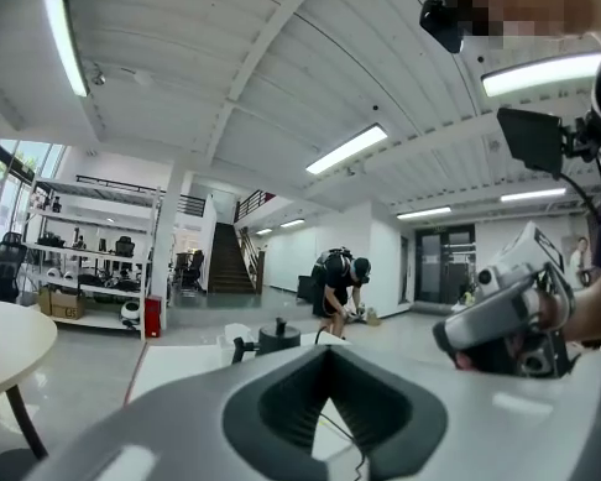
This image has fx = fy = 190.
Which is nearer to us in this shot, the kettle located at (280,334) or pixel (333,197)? the kettle located at (280,334)
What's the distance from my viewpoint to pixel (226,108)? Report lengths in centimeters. about 179 cm
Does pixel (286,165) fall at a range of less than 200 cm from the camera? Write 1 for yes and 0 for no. 0
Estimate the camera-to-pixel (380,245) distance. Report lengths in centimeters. about 407 cm
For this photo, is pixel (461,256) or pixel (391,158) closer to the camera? pixel (391,158)
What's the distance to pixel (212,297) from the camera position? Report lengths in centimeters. about 408 cm
